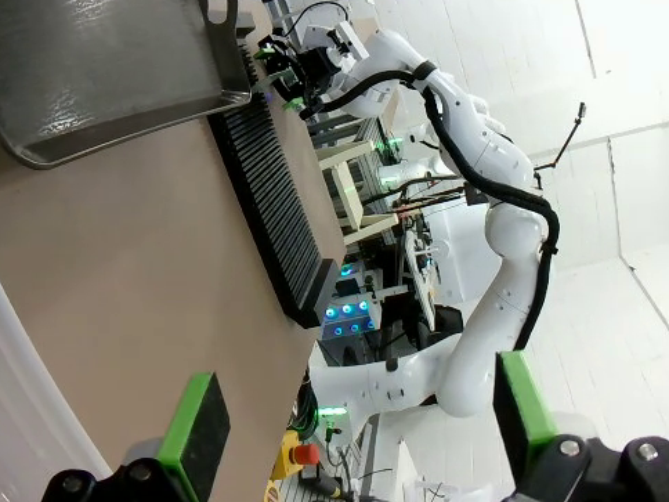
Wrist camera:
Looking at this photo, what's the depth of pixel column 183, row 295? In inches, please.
20.1 inches or so.
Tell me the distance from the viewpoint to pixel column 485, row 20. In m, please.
Pixel column 485, row 20 sits about 3.745 meters away.
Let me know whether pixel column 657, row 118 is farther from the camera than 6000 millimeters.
Nope.
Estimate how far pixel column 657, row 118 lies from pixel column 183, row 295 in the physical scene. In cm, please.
482.6 centimeters
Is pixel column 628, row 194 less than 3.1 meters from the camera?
Nope.
